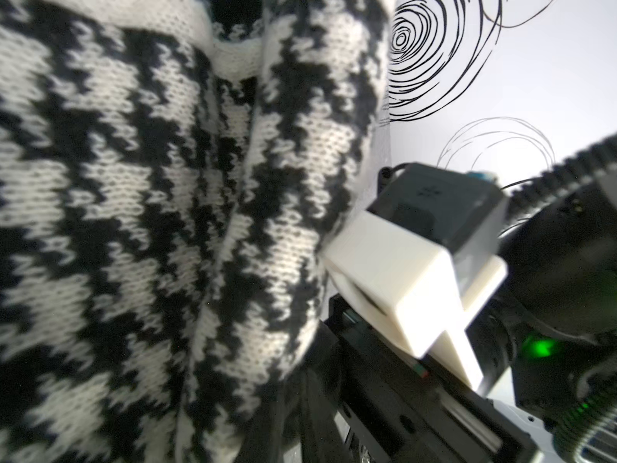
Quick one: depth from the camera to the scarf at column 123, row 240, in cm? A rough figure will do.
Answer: 8
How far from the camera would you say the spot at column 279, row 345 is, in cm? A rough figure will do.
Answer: 8
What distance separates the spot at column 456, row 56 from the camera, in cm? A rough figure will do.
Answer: 52
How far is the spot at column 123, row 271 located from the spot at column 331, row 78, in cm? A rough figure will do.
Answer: 8
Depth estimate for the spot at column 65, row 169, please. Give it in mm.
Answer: 65
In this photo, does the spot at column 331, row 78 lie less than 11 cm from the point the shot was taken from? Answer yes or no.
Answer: Yes.
